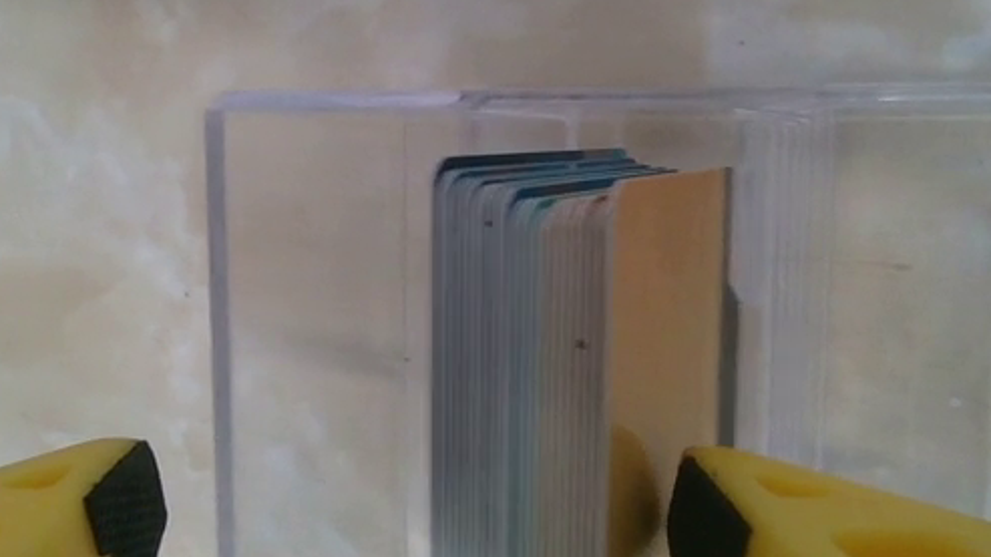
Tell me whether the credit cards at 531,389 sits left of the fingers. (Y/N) N
